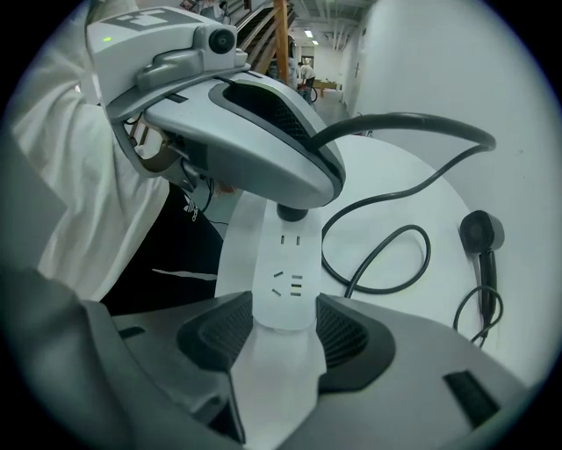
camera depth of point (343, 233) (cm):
16.0
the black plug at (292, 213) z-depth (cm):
10.8
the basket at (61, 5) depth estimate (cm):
not in this picture
